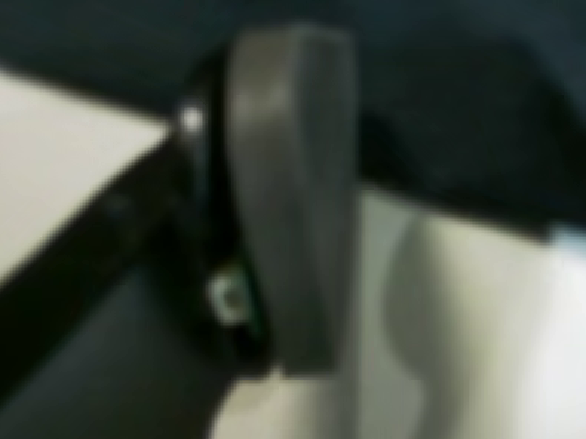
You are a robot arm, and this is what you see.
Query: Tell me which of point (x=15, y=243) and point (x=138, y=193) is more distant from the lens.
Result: Point (x=15, y=243).
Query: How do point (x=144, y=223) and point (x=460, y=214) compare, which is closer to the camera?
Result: Point (x=144, y=223).
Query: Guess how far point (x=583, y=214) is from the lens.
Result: About 0.111 metres.
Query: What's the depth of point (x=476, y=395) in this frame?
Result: About 0.118 metres.
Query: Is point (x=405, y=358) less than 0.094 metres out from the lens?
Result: No.
